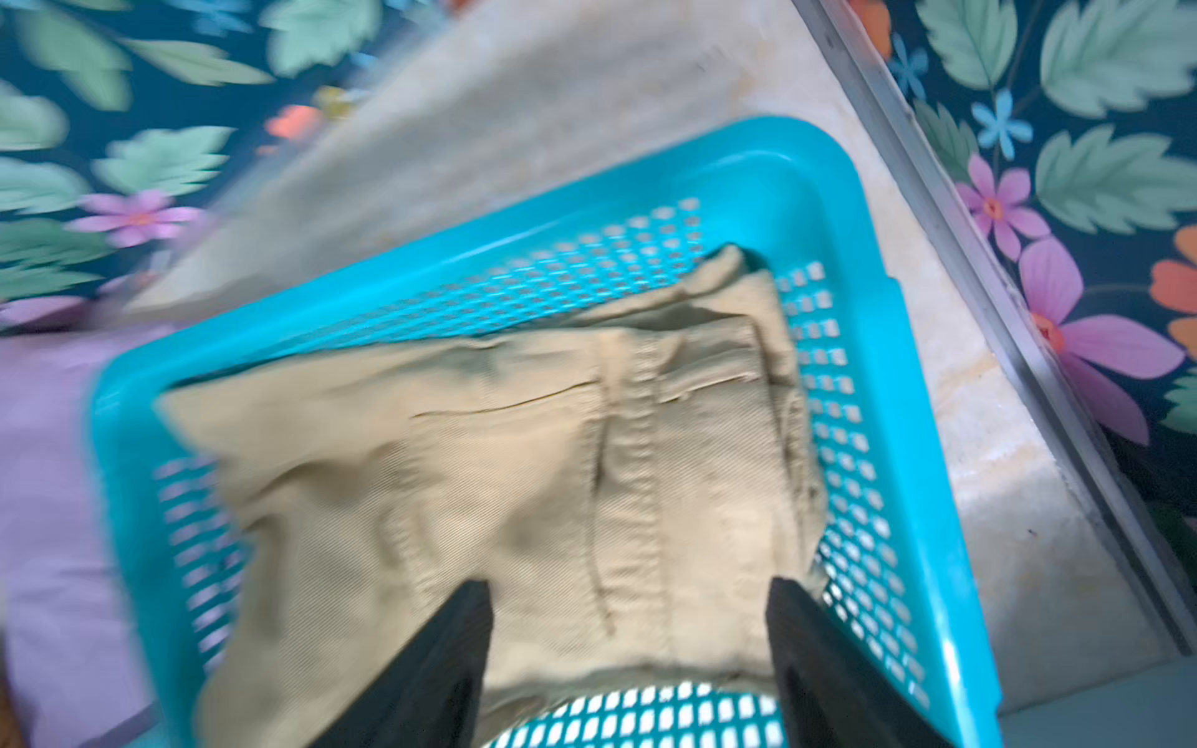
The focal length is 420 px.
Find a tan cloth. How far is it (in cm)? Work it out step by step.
Location: (583, 463)
Opposite edges: (249, 566), (809, 451)
Size in pixels = √((809 − 249)² + (566 − 451)²) = 572 px
True size ≈ 27.8 cm
Distance = focal length × true size ÷ size in pixels = 420 × 27.8 ÷ 572 = 20.4 cm
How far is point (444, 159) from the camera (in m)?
0.28
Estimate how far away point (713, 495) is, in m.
0.19
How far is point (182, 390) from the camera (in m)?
0.20
